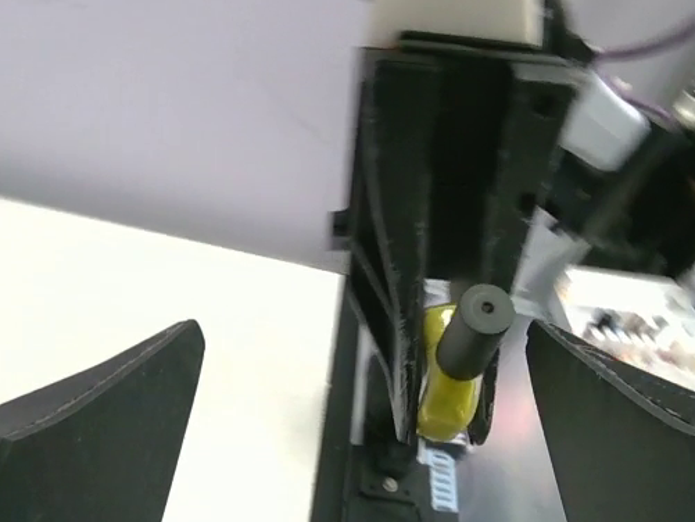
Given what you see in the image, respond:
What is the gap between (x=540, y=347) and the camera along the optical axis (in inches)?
5.45

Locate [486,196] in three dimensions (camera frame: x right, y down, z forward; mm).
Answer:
(50, -23, 192)

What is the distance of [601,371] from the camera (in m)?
0.102

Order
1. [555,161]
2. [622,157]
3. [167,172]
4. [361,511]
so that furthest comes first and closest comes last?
1. [167,172]
2. [361,511]
3. [622,157]
4. [555,161]

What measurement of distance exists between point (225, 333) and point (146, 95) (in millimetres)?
343

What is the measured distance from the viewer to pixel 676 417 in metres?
0.080

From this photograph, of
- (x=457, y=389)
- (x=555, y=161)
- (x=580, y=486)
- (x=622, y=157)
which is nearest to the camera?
(x=580, y=486)

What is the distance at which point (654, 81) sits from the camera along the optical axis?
664 millimetres

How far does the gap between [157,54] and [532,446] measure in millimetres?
707

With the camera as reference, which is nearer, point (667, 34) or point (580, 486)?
point (580, 486)

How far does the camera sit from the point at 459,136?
19.1cm

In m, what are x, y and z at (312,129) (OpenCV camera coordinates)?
(-0.048, -0.182, 0.765)

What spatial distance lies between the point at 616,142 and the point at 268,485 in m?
0.485

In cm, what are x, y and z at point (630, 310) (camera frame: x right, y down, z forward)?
(45.4, 7.9, 84.9)

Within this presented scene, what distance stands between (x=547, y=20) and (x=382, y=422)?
19.69 inches

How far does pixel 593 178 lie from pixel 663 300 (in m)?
0.532

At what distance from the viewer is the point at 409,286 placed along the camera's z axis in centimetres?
18.2

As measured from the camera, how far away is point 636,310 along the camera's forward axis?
84.2 cm

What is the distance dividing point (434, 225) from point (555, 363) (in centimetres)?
9.2

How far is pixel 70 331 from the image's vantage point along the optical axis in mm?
679

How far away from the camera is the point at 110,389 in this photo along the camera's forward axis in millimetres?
99

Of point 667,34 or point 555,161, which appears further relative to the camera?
point 667,34

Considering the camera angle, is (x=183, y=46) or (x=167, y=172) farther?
(x=167, y=172)
